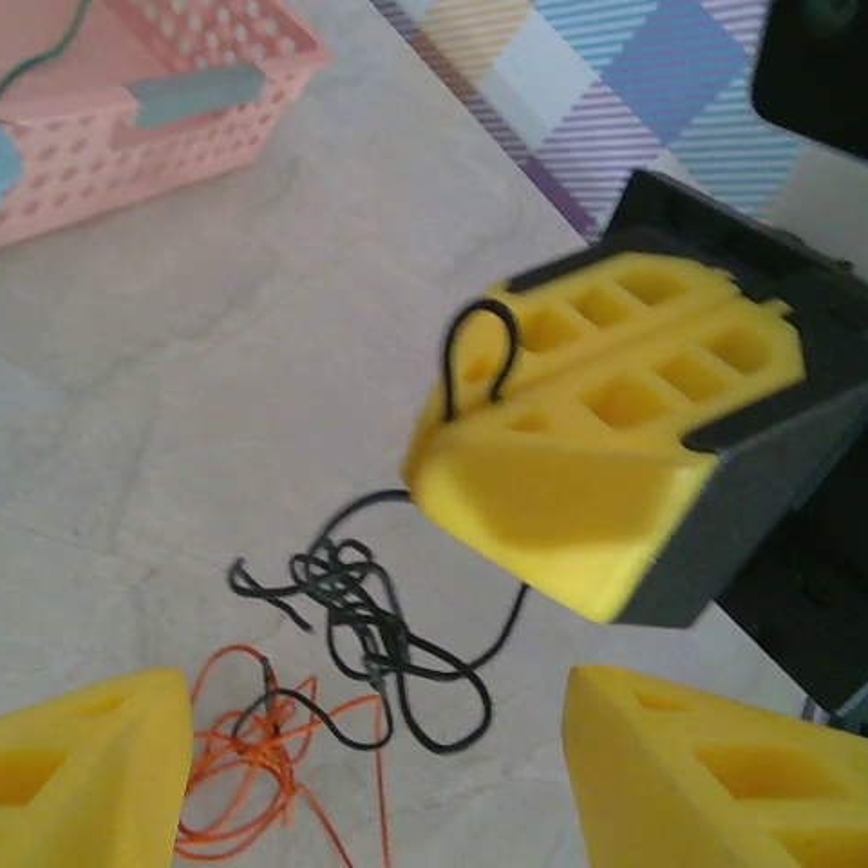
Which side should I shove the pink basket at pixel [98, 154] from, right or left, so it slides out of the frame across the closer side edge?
Right.

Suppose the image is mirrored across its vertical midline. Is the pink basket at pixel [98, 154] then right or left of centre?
Right.

